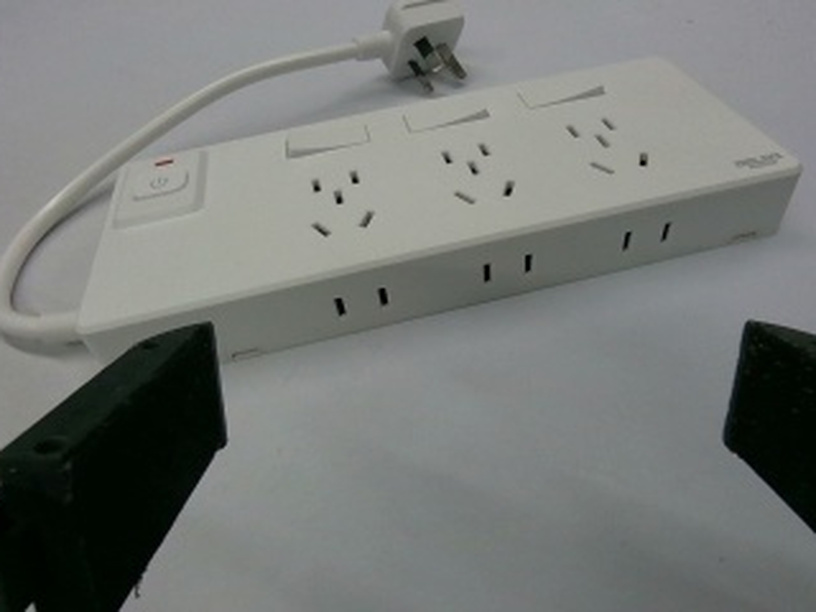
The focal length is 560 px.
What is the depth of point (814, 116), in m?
0.223
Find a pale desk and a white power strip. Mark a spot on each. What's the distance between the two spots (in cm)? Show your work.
Pale desk: at (495, 485), depth ~ 13.1 cm
White power strip: at (444, 218), depth ~ 16.3 cm
Offset in the image plane ~ 6.9 cm
Depth offset = 16.3 - 13.1 = 3.2 cm
Total distance = sqrt(offset in the image plane**2 + depth offset**2) = sqrt(6.9**2 + 3.2**2) = 7.6 cm
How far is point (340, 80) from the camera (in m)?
0.287
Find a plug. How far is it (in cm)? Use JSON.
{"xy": [424, 44], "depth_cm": 25.6}
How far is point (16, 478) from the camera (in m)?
0.057
